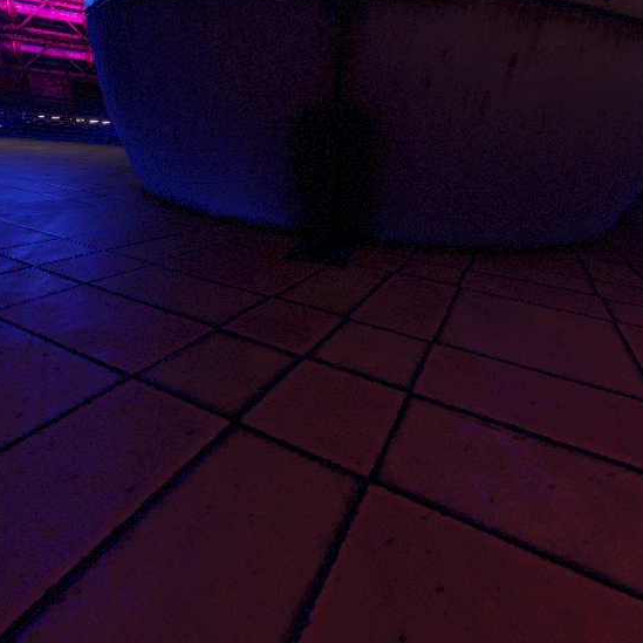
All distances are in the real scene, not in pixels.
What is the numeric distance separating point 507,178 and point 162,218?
9.94 ft

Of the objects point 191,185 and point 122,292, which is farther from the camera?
point 191,185

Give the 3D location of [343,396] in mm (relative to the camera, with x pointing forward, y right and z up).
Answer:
(1331, 80, -262)

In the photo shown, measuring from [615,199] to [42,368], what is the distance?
4587mm

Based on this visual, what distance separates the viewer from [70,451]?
40.8 inches

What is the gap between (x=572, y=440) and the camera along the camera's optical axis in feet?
3.97

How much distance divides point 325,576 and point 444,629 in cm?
24

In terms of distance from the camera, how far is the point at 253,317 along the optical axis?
5.97 ft

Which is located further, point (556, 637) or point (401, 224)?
point (401, 224)

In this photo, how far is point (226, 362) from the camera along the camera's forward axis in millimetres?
1466

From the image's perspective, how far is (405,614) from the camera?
0.75 meters

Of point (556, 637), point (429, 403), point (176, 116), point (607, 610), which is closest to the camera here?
point (556, 637)

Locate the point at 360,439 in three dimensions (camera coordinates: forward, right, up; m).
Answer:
(1.15, 0.12, -0.36)

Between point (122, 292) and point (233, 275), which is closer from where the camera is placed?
point (122, 292)

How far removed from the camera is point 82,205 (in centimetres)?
372

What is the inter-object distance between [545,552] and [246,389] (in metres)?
0.95

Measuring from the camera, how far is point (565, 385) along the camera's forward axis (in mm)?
1495

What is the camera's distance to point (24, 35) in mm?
29554

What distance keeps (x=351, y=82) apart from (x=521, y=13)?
1.13 metres

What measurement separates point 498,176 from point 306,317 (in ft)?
6.86

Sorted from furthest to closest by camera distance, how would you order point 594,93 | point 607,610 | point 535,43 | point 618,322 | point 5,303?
1. point 594,93
2. point 535,43
3. point 618,322
4. point 5,303
5. point 607,610

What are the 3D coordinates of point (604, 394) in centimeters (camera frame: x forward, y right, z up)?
(146, 112, -28)

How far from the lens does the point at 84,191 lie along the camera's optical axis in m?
4.40
